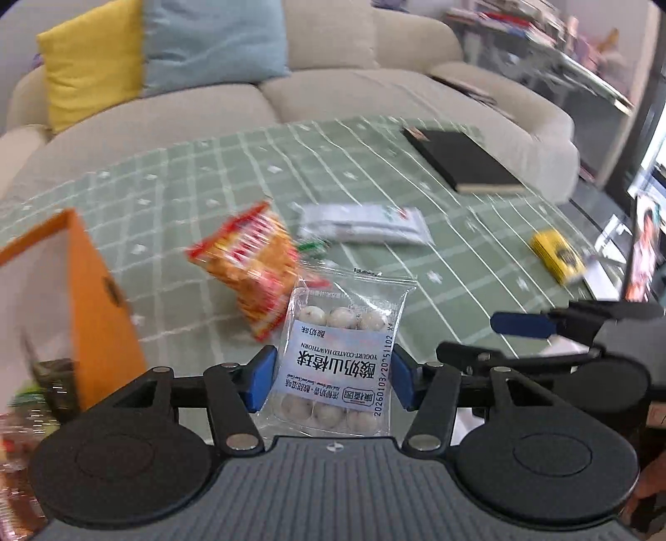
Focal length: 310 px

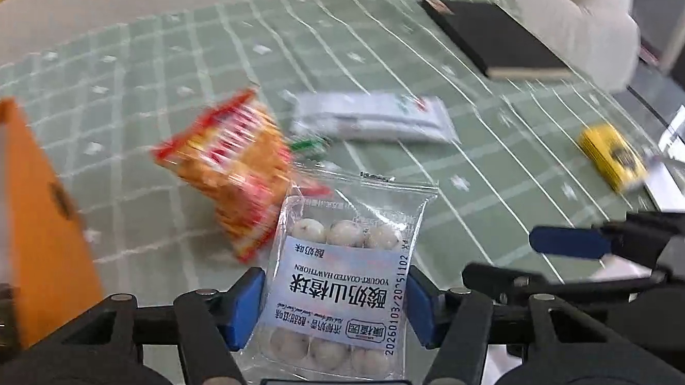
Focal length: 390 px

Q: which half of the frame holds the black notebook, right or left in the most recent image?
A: Right
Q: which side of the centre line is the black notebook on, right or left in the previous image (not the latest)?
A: Right
